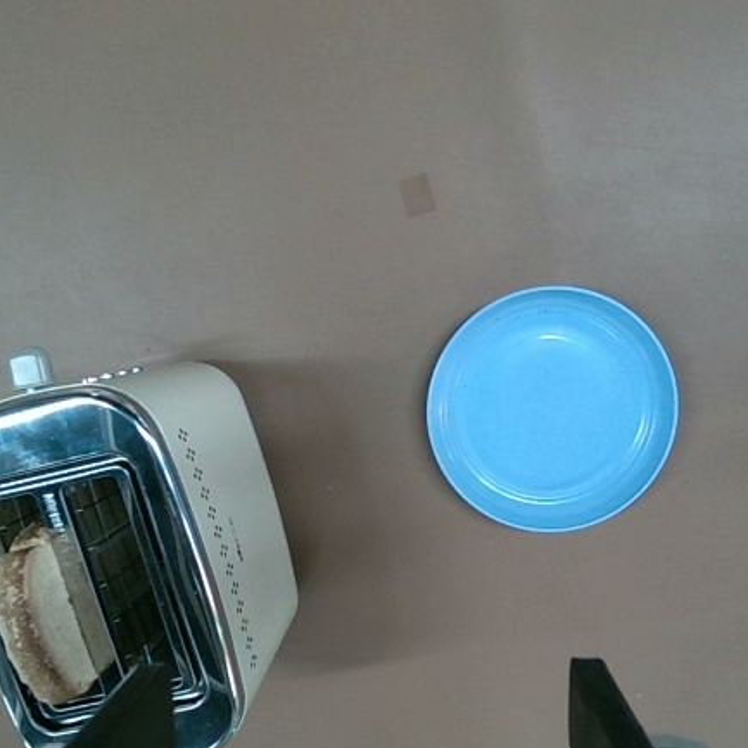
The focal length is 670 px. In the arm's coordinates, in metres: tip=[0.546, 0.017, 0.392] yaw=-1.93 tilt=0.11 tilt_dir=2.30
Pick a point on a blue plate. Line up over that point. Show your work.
Blue plate: at (553, 406)
Going straight down, the gripper lands at: (430, 409)
Error right in the picture ≈ 0.100 m
Error up in the picture ≈ -0.002 m
Picture right, in the arm's axes = (cos(yaw), sin(yaw)) = (cos(-1.93), sin(-1.93)) = (-0.352, -0.936)
Picture up, in the arm's axes = (-sin(yaw), cos(yaw)) = (0.936, -0.352)
Move = error right × picture right + error up × picture up = 0.100 × (-0.352, -0.936) + (-0.002) × (0.936, -0.352) = (-0.037, -0.093) m
Target = tip + move = (0.546, 0.017) + (-0.037, -0.093) = (0.509, -0.076) m
Length of the move = √((-0.037)² + (-0.093)²) = 0.100 m
Already lined up (within 0.02 m)? 0.100 ≥ 0.02, so no
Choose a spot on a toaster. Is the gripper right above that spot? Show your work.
Toaster: at (120, 545)
Going straight down, the gripper lands at: (430, 409)
Error right in the picture ≈ -0.196 m
Error up in the picture ≈ -0.064 m
Picture right, in the arm's axes = (cos(yaw), sin(yaw)) = (cos(-1.93), sin(-1.93)) = (-0.352, -0.936)
Picture up, in the arm's axes = (-sin(yaw), cos(yaw)) = (0.936, -0.352)
Move = error right × picture right + error up × picture up = -0.196 × (-0.352, -0.936) + (-0.064) × (0.936, -0.352) = (0.009, 0.206) m
Target = tip + move = (0.546, 0.017) + (0.009, 0.206) = (0.555, 0.223) m
Length of the move = √(0.009² + 0.206²) = 0.206 m
Lined up (within 0.02 m)? 0.206 ≥ 0.02, so no
